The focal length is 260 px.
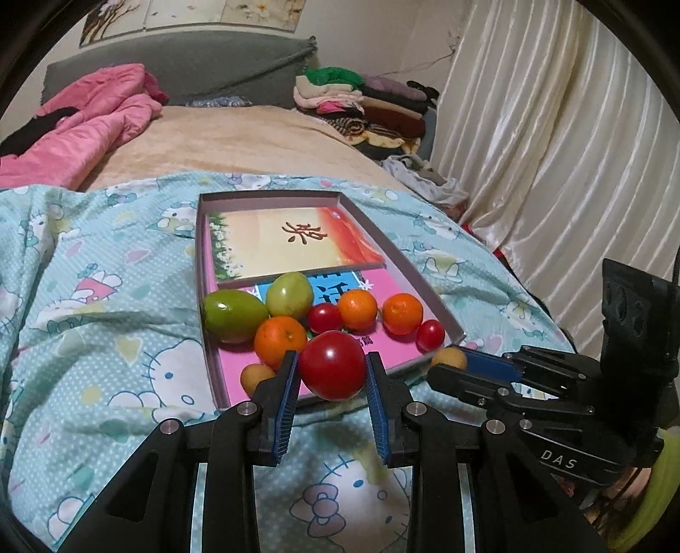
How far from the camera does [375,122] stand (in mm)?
1435

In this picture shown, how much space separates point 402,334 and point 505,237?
1377mm

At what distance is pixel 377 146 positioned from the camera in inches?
57.52

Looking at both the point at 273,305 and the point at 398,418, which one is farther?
the point at 273,305

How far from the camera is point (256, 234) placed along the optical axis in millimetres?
301

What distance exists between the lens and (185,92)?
3.809 feet

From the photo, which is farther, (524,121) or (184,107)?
(184,107)

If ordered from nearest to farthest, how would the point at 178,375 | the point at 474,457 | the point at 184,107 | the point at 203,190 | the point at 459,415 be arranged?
the point at 474,457 < the point at 178,375 < the point at 459,415 < the point at 203,190 < the point at 184,107

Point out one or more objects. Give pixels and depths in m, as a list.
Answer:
- tomato (332, 365): 0.102 m

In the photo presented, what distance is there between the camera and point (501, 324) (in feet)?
1.020

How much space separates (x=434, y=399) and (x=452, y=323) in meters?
0.077

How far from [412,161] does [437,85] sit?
2.740ft

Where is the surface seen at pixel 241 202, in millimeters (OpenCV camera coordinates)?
(-131, -125, 338)

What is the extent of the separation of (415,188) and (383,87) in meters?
0.816

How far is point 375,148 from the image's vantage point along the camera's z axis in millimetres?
1464

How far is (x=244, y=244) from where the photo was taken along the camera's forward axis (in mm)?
283

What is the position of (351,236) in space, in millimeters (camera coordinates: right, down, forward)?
(22, -73, 345)

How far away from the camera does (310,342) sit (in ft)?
0.366
